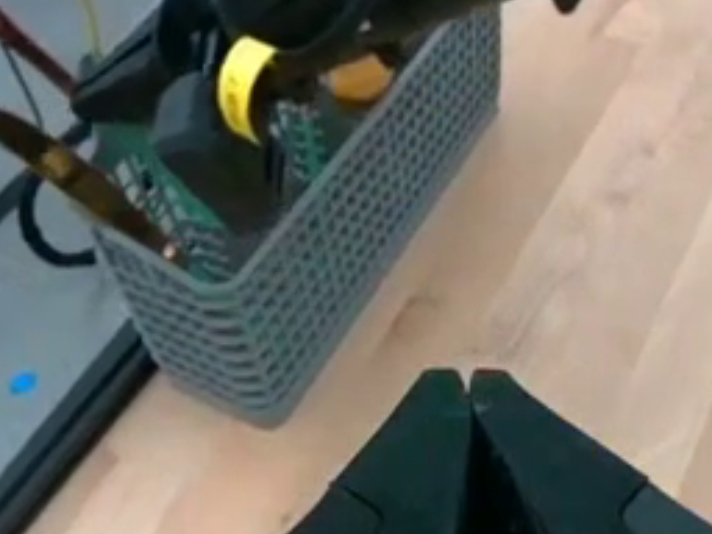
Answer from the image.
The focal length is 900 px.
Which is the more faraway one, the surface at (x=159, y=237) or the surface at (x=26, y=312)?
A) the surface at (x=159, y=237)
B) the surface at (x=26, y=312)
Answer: B
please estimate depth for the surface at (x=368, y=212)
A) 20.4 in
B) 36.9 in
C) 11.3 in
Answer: A
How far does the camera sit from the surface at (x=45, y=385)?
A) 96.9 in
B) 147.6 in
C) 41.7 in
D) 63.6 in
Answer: D
